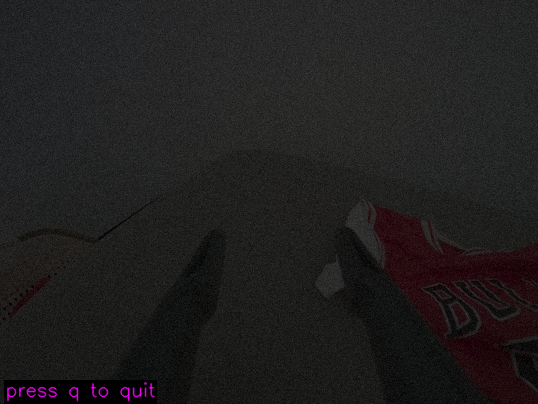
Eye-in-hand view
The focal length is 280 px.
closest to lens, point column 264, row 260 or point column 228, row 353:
point column 228, row 353
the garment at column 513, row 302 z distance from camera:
210 millimeters
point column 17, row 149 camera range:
499 millimeters
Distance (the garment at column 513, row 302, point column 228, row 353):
235 millimeters
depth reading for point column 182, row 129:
715 millimeters
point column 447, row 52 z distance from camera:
453 millimeters
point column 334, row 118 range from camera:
576 millimeters
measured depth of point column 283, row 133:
632 millimeters
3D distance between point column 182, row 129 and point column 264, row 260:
544 millimeters
